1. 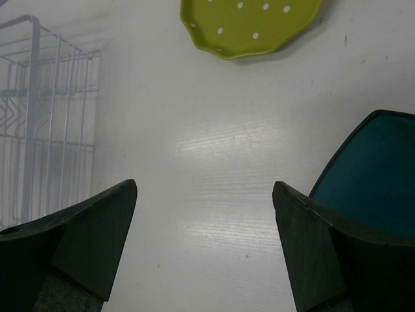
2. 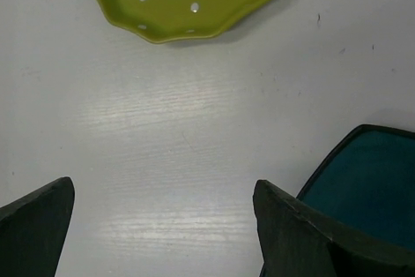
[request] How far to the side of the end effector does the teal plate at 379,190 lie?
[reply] right: 146 mm
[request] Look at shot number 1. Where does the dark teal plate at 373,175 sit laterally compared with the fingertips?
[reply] right: 153 mm
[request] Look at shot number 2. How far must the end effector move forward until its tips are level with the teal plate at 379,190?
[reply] roughly 46 mm
